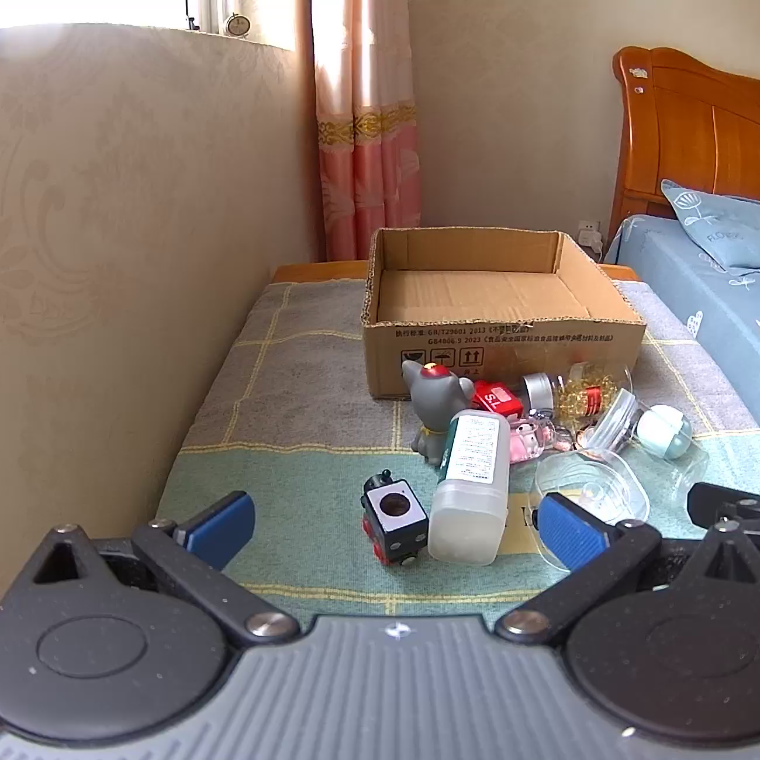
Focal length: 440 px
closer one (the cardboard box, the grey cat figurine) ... the grey cat figurine
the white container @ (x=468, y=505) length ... 9.9 cm
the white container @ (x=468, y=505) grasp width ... 3.9 cm
